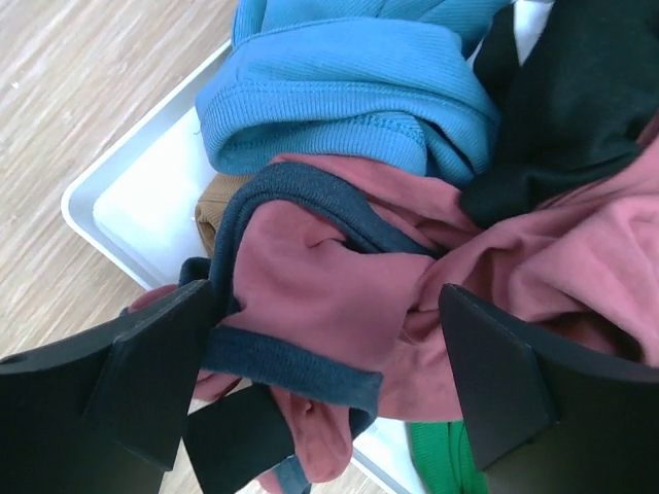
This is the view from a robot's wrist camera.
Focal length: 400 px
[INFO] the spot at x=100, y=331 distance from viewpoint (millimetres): 95
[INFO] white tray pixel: x=129, y=201
